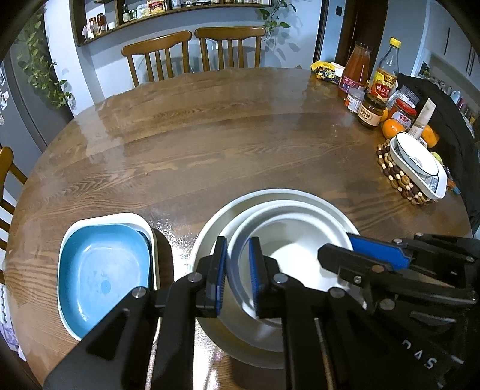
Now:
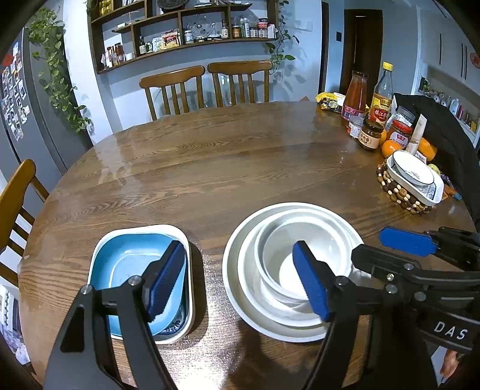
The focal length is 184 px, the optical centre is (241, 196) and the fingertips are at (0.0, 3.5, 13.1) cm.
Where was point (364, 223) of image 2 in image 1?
[361, 213]
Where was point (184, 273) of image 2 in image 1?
[148, 271]
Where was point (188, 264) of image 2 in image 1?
[152, 260]
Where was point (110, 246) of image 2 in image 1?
[76, 239]
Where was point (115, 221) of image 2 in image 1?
[84, 206]
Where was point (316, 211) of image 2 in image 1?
[305, 204]
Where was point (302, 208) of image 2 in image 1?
[289, 198]
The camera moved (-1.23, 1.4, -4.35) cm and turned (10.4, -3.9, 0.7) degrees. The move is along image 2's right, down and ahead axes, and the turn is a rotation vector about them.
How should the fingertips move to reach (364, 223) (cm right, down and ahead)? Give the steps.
Match in image 1: (361, 213)
Lens distortion: too large to triangulate
Depth ~ 23.5 cm
Right of the camera ~ 19.0 cm
Down from the camera ~ 4.3 cm
From the fingertips = (right, down, depth) - fingertips = (19.0, 4.3, 23.5) - (0.0, 3.5, 13.1) = (19.0, 0.8, 10.4) cm
Between the fingers? no
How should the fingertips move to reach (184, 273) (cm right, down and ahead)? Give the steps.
Match in image 1: (148, 271)
Lens distortion: too large to triangulate
Depth ~ 17.0 cm
Right of the camera ~ -5.8 cm
Down from the camera ~ 7.9 cm
From the fingertips = (right, down, depth) - fingertips = (-5.8, 7.9, 17.0) - (0.0, 3.5, 13.1) = (-5.8, 4.4, 3.9) cm
Between the fingers? no
